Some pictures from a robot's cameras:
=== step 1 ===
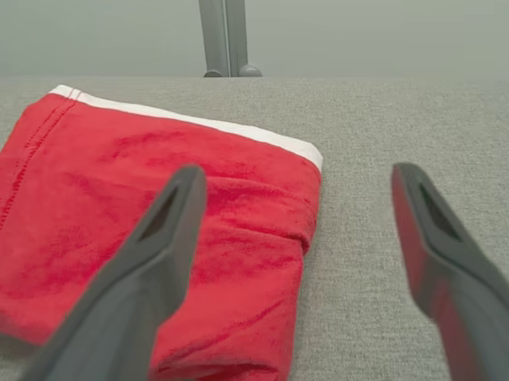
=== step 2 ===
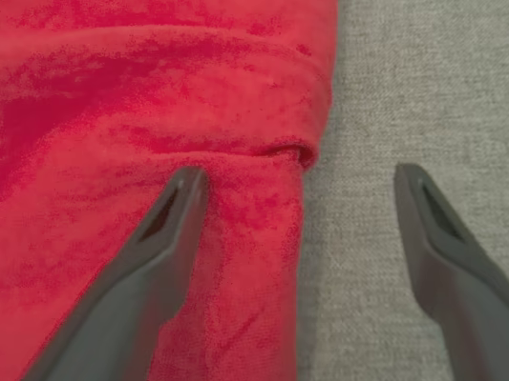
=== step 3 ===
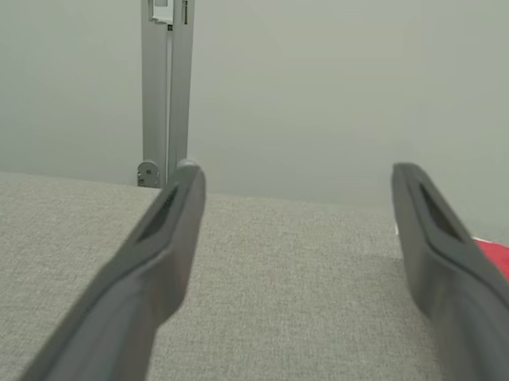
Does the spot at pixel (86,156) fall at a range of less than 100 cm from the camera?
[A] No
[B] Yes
B

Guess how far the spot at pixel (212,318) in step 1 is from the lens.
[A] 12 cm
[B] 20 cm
B

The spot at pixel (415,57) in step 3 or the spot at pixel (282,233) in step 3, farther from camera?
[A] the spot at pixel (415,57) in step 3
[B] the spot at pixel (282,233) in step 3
A

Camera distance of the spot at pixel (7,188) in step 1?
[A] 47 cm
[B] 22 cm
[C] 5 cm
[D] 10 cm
B

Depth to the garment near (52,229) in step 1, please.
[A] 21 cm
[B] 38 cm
A

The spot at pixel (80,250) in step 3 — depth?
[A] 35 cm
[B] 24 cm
A

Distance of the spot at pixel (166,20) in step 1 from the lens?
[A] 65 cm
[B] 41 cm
A

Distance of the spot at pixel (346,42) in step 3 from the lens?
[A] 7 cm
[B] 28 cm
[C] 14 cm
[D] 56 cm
D

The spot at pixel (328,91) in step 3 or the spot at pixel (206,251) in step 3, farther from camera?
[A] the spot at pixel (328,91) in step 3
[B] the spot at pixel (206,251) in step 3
A

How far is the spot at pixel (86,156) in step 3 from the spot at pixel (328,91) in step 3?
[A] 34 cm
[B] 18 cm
A

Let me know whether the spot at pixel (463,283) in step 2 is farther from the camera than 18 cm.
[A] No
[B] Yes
A

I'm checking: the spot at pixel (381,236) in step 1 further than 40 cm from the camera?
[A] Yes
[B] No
B

